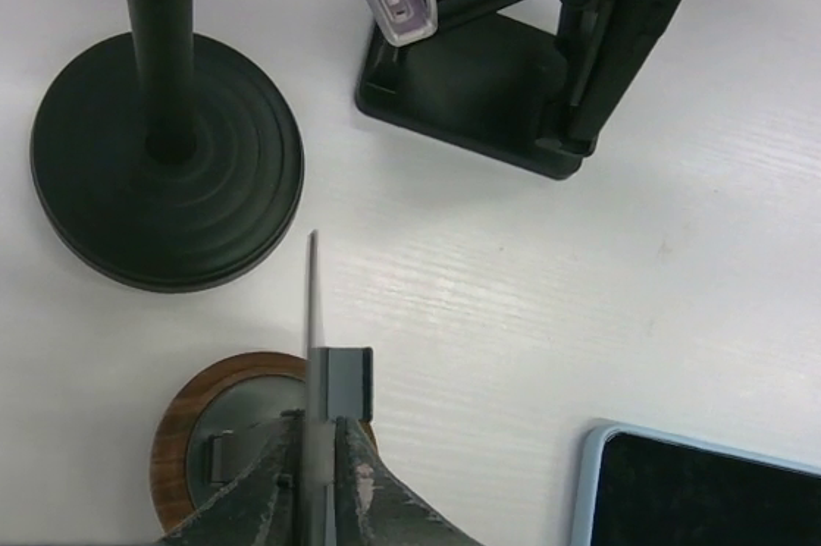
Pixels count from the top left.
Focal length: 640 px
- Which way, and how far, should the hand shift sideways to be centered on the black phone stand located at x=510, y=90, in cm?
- About 9.1 cm to the right, I think.
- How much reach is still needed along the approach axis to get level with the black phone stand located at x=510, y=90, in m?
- 0.208 m in the pointing direction.
